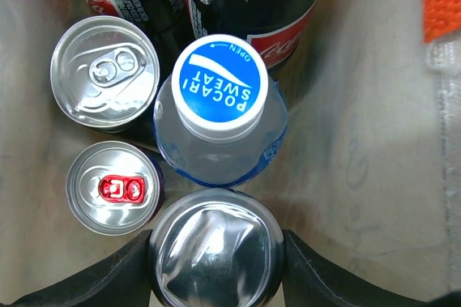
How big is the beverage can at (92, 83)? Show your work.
Real span ≈ 5.5 cm
Endpoints: (64, 112), (143, 33)
Apparent span = √((143 − 64)² + (112 − 33)²) = 112 px
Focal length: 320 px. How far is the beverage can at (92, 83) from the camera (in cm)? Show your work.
Distance = focal length × real span / apparent span = 320 × 5.5 / 112 = 15.7 cm
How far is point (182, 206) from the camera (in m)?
0.127
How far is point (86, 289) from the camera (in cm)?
8.2
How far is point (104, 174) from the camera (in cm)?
17.1
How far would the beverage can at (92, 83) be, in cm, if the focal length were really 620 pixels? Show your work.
Distance = focal length × real span / apparent span = 620 × 5.5 / 112 = 30.4 cm
